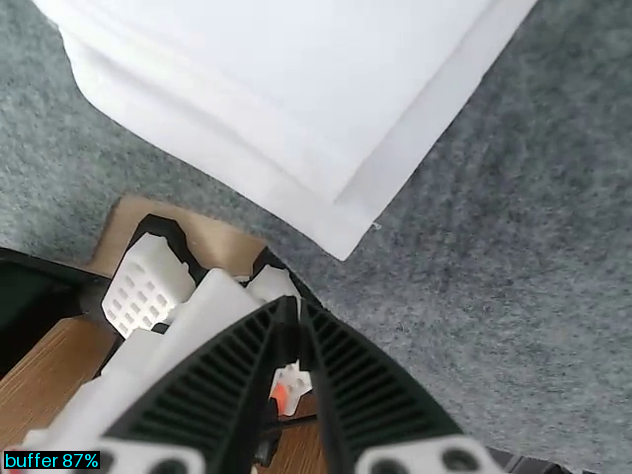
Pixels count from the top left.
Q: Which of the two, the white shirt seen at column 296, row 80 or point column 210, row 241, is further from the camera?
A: Point column 210, row 241.
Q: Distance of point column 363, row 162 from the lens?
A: 0.140 metres.
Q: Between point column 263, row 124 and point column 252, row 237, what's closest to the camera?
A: Point column 263, row 124.
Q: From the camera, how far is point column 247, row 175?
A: 0.152 metres.
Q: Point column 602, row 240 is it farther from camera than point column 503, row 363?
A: No.
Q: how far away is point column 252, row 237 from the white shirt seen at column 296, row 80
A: 0.072 metres.
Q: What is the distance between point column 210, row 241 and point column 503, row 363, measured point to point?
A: 0.130 metres.
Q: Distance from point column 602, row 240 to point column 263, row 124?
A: 0.110 metres.
